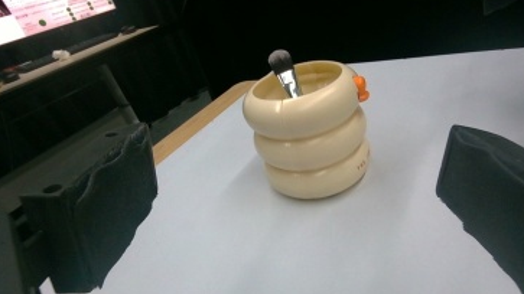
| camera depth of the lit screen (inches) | 54.2 |
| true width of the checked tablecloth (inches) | Can't see any checked tablecloth |
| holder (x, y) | x=309, y=133 |
